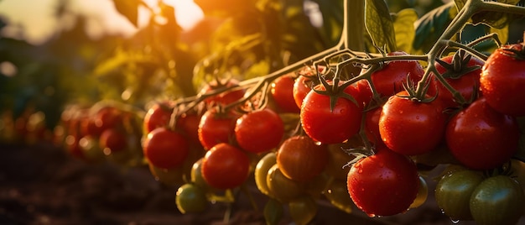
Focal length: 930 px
1. Camera distance of the ripe red tomato at (482, 136)? Measure in centimeters. Digits only.
55.0
2. Camera distance of the spot at (474, 106)? Measure in centimeters. Digits only.
55.6
3. Camera distance of the spot at (501, 177)? Measure in centimeters. Digits only.
55.8
4. Camera distance of the spot at (270, 126)? Measure in centimeters. Digits only.
71.6
